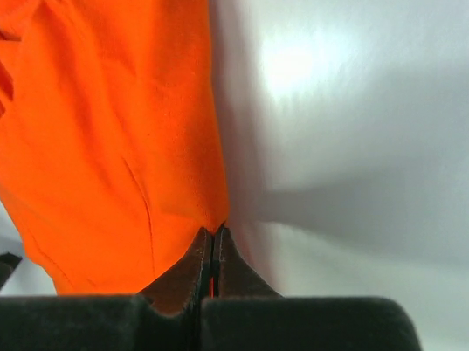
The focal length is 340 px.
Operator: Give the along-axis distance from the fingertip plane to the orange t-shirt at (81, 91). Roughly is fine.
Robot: Looking down the gripper's axis, the fingertips are behind the orange t-shirt at (81, 91) by 0.07 m.
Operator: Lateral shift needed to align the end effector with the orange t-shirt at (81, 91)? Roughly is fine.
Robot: Seen from the wrist camera, the orange t-shirt at (81, 91) is offset from the fingertips by 0.07 m to the left.
